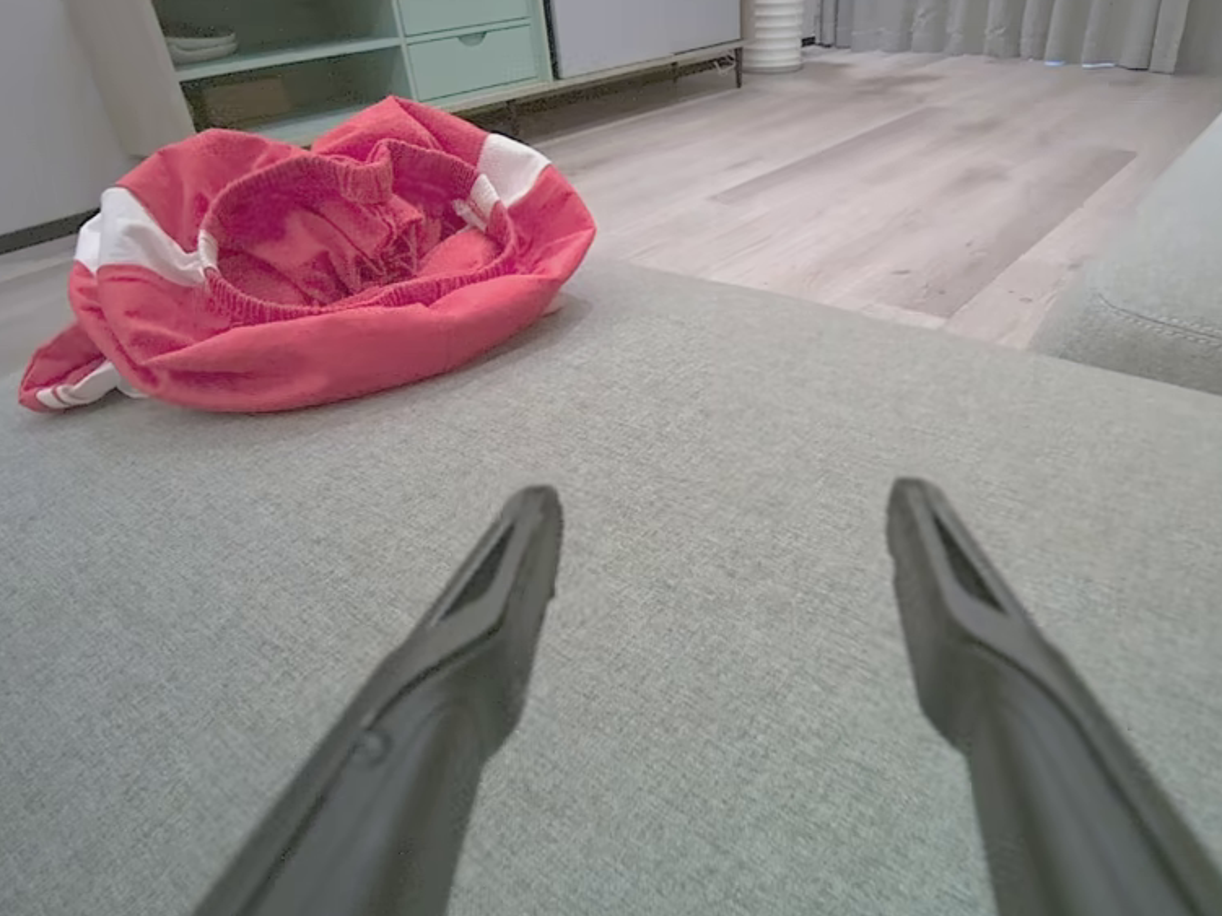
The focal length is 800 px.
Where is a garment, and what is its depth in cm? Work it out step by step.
Location: (313, 259)
Edges: (71, 303), (584, 208)
Apparent size = √((584 − 71)² + (303 − 208)²) = 522 px
Physical size ≈ 24.1 cm
Depth = focal length × physical size / apparent size = 800 × 24.1 / 522 = 36.9 cm
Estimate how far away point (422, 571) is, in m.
0.249
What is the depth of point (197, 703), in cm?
21.5
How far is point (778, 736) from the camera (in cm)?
19.1
